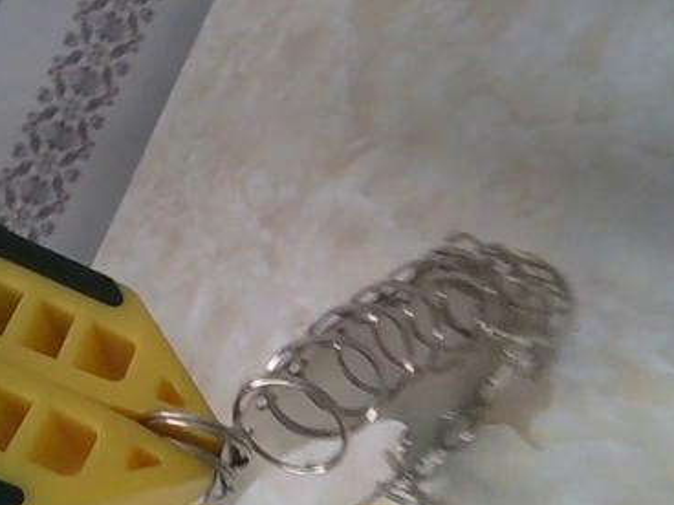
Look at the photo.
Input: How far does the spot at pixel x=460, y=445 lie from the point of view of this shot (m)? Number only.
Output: 0.284
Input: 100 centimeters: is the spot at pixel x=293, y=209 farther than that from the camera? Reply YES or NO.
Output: NO
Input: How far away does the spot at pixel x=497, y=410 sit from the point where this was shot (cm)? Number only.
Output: 27.8
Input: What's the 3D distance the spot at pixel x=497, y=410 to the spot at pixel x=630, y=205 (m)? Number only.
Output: 0.090
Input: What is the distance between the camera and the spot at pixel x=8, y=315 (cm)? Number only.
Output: 13.9
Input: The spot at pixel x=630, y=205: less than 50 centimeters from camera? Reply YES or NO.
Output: YES
